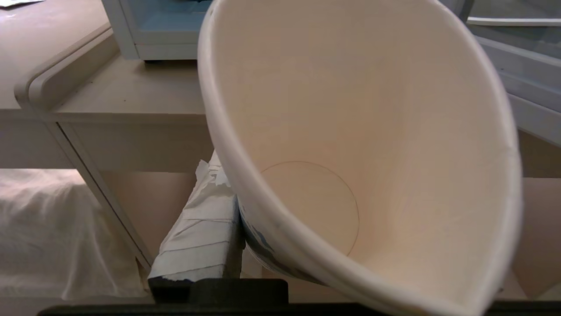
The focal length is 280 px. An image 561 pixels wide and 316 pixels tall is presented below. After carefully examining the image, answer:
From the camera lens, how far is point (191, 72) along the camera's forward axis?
38.6 cm

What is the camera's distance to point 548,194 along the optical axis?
591 millimetres

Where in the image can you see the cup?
[372,131]

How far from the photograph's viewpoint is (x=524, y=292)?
2.123 ft

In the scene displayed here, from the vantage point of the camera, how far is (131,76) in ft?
1.25

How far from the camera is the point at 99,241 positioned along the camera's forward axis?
2.065ft

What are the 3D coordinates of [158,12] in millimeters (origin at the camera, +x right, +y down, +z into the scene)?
(-176, -207, 402)

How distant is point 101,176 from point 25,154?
93 mm

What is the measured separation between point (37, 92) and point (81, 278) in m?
0.53

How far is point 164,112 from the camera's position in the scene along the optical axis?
317mm

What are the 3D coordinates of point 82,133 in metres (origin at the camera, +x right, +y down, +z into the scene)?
(-0.245, -0.031, 0.347)

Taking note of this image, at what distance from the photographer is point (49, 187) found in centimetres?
63.0

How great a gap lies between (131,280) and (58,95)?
49.4 centimetres

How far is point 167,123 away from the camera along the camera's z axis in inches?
12.73

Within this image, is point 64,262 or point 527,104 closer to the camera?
point 527,104

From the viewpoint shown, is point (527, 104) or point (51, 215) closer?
point (527, 104)

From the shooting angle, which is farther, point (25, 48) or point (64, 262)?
point (64, 262)

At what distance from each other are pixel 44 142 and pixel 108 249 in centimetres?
36.8
